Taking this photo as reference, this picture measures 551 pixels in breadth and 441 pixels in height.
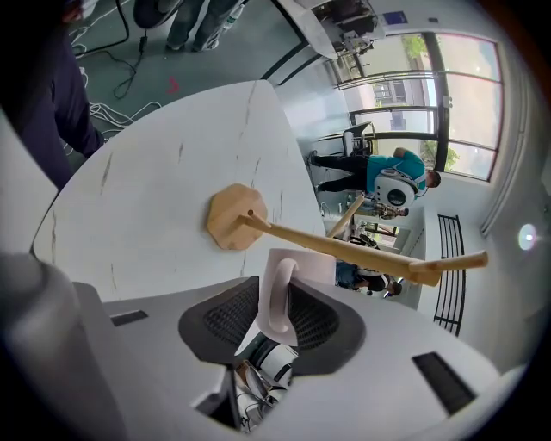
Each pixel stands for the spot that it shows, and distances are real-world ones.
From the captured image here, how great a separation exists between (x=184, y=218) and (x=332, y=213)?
9.386 ft

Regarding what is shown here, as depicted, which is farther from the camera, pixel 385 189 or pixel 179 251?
pixel 385 189

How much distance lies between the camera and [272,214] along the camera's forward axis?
1.246 feet

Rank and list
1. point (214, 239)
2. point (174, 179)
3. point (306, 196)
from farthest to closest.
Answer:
point (306, 196), point (214, 239), point (174, 179)

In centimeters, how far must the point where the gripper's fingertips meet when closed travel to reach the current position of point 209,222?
19.3

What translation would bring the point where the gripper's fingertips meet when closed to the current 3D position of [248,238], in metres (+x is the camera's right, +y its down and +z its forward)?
(-0.055, 0.003, 0.214)

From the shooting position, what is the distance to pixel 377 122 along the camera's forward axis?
96.25 inches

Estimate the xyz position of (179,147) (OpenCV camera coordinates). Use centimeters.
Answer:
(-17.3, -12.6, 19.5)

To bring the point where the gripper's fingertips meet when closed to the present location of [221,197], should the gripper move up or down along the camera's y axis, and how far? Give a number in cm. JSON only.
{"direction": "up", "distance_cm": 9.1}

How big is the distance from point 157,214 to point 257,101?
359 millimetres

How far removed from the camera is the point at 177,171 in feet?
0.664

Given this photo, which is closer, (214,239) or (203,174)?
(203,174)

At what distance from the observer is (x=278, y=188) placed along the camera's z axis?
0.379m

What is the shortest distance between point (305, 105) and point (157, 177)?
2.186m

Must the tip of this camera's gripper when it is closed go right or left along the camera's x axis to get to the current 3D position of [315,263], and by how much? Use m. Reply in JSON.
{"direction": "right", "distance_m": 0.049}

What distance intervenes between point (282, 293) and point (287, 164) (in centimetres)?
36.7

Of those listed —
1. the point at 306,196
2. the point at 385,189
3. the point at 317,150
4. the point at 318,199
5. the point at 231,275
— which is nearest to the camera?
the point at 231,275

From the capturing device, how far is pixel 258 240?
0.359m

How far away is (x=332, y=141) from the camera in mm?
2211

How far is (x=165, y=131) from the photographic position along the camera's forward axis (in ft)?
0.558

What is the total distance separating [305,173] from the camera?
0.457 metres

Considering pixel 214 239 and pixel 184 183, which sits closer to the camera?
pixel 184 183

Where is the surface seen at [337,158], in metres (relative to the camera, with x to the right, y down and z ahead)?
(0.862, -0.775, 1.559)

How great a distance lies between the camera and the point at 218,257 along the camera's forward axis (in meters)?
0.284

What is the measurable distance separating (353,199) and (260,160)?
3656mm

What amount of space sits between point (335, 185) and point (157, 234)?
1.955 metres

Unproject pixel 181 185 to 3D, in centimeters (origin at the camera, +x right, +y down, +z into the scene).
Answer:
(-17.2, -5.6, 21.1)
